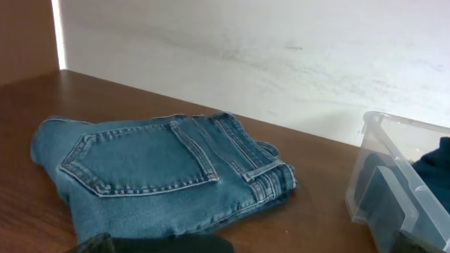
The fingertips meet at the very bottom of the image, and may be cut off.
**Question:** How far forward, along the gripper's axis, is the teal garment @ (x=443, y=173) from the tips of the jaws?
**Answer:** 20.8 cm more.

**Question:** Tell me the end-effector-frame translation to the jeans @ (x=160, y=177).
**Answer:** Measured from the fingertips in the gripper's own frame, the jeans @ (x=160, y=177) lies 10.4 cm to the left, 9.4 cm down and 19.3 cm forward.

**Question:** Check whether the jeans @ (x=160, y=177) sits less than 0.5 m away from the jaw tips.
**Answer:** yes

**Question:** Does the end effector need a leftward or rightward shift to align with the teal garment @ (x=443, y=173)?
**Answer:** Should be right.

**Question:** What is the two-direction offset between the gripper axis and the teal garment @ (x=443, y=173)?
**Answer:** Move the gripper 22.0 cm to the right and 9.9 cm down.

